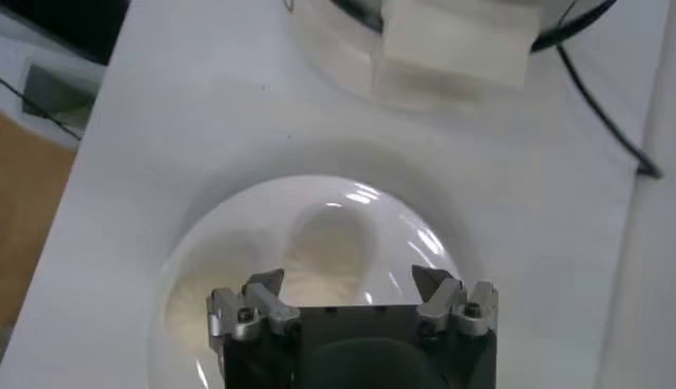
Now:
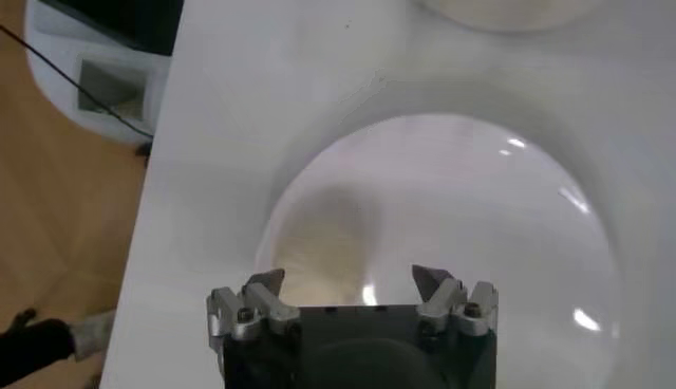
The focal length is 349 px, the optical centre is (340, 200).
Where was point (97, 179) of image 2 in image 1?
[37, 182]
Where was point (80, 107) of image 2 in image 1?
[24, 110]
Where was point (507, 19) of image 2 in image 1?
[402, 97]
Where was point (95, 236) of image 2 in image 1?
[27, 241]
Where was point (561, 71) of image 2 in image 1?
[445, 145]
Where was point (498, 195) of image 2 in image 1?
[380, 249]
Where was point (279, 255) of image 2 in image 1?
[177, 289]
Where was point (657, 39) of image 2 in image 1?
[523, 128]
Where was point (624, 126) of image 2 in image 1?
[494, 197]
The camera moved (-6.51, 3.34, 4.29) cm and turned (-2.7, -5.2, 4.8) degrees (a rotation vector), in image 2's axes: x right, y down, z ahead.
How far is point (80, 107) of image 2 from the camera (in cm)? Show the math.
Same point in image 1: (24, 110)
Lens distortion: small
Without the rotation = (24, 110) rotated by (2.7, 5.2, -4.8) degrees = (68, 124)
Disparity in y = 124 - 107 = 17 px
Pixels from centre = 124 - 200 = -76 px
Depth = (focal length * move down - pixels from centre * move ahead) / disparity = (349 * 3.34 - (-76) * 4.29) / 17 = (1165.66 - (-326.04)) / 17 = 1491.7 / 17 = 87.7 cm
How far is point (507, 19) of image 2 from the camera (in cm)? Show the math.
Same point in image 1: (402, 97)
Lens distortion: small
Without the rotation = (402, 97) rotated by (2.7, 5.2, -4.8) degrees = (427, 70)
Disparity in x = 427 - 507 = -80 px
Pixels from centre = 427 - 340 = 87 px
Depth = (focal length * move right - pixels from centre * move ahead) / disparity = (349 * (-6.51) - 87 * 4.29) / (-80) = (-2271.99 - 373.23) / (-80) = -2645.22 / (-80) = 33.1 cm
